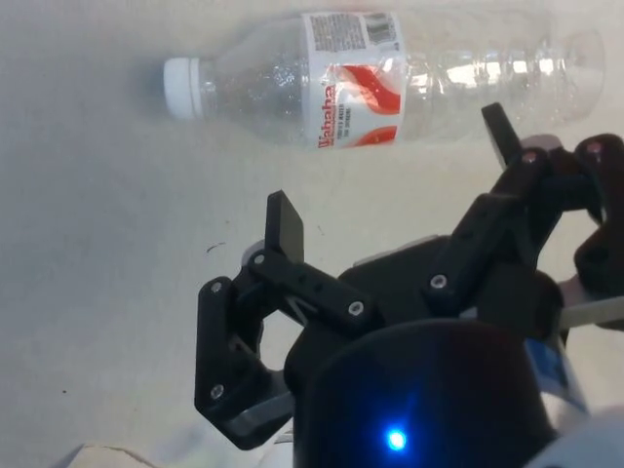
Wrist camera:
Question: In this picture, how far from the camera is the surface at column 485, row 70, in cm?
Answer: about 29.5 cm

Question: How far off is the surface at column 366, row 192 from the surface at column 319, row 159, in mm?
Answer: about 45 mm

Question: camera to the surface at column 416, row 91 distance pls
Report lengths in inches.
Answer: about 11.7 in

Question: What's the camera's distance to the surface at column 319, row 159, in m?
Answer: about 0.391 m

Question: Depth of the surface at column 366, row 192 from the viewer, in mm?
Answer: about 414 mm

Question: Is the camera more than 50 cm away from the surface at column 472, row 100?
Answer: no

